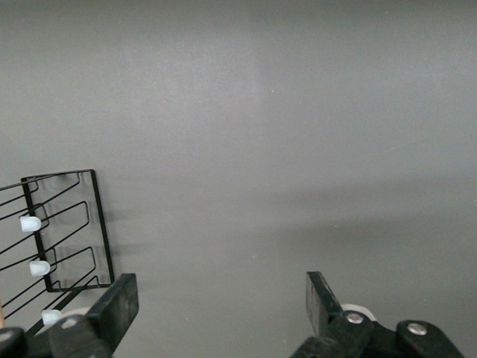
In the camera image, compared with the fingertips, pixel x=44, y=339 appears lower.
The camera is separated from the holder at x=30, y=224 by 0.377m.
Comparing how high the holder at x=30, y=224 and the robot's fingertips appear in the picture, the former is higher.
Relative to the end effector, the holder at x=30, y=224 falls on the left.
